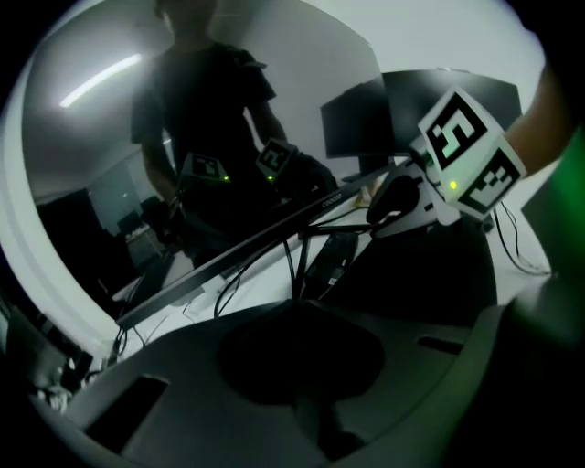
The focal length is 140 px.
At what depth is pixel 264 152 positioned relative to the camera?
123mm

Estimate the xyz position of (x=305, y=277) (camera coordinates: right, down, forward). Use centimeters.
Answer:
(1.9, 6.5, 19.9)

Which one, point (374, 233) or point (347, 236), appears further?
point (347, 236)

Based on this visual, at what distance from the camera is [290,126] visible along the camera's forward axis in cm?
12.8

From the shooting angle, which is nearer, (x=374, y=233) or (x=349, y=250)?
(x=374, y=233)

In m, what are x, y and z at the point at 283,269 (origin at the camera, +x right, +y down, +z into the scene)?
(-0.018, 0.067, 0.257)

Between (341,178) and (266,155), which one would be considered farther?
(341,178)

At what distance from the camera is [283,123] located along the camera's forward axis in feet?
0.403

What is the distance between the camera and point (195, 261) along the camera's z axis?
11.3 cm

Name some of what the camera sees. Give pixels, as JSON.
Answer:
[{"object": "mat", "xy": [430, 266]}]

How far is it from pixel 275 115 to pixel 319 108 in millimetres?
70

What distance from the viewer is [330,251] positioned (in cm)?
22.6

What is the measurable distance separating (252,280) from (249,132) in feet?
0.766

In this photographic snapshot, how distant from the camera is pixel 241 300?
21.5cm

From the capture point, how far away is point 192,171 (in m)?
0.091

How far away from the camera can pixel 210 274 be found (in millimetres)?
126

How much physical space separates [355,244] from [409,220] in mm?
113
